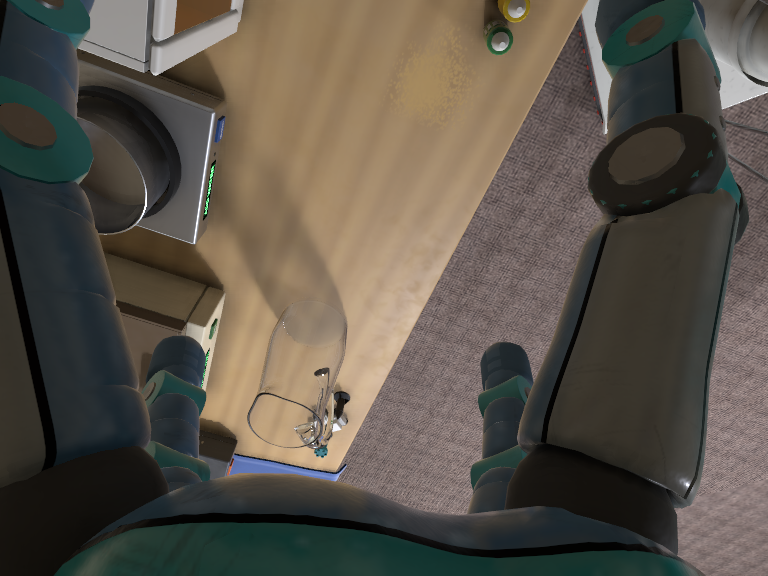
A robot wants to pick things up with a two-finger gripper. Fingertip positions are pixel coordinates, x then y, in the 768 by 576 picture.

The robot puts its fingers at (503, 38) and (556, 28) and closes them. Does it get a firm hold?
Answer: No

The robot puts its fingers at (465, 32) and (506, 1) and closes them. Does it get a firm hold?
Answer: No

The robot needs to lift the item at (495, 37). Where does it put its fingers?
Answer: [[478, 53], [518, 23]]

